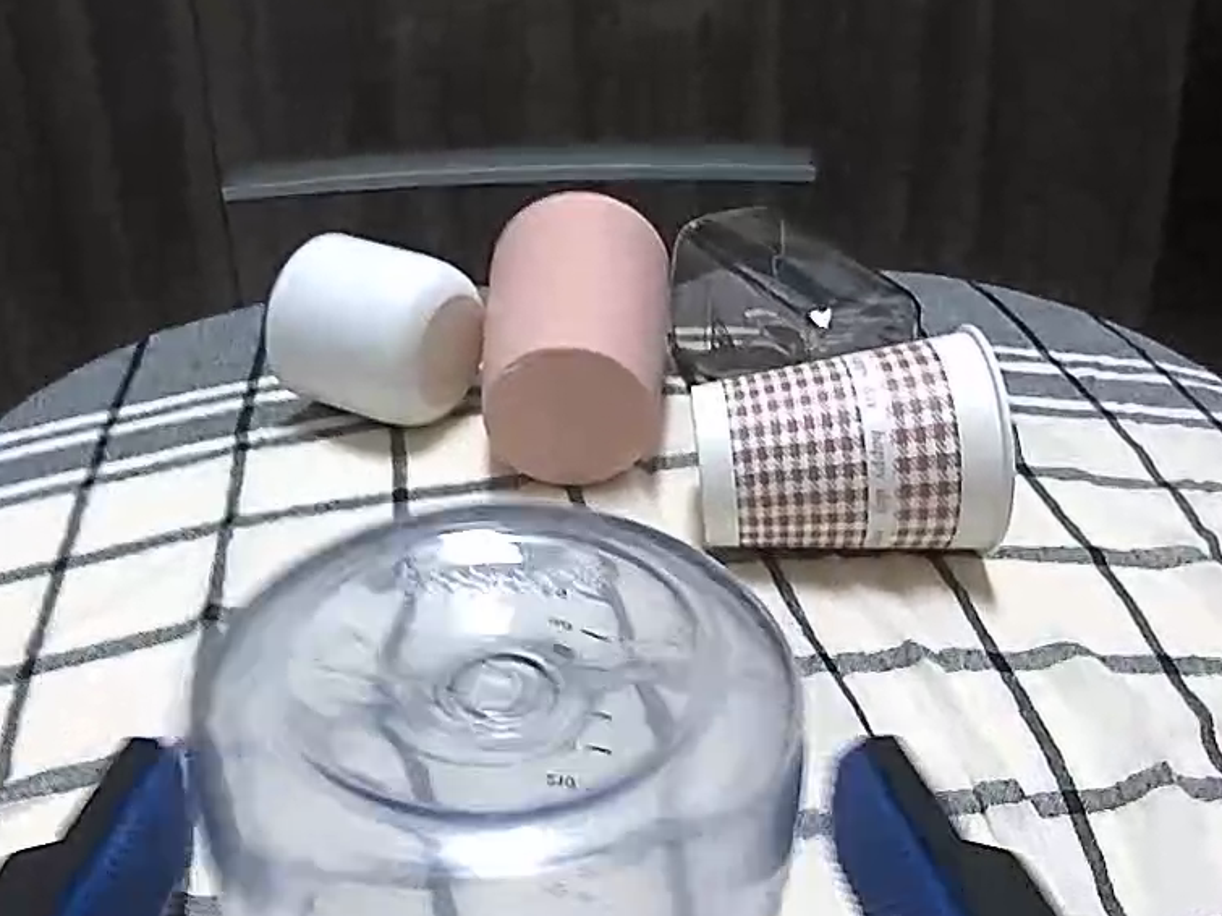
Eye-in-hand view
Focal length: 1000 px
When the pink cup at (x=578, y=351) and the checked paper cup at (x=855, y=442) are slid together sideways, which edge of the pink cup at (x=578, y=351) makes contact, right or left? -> right
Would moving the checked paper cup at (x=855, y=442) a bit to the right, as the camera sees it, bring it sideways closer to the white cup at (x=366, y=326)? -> no
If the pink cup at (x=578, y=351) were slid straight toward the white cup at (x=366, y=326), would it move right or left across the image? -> left
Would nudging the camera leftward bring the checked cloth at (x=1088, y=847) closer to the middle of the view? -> no
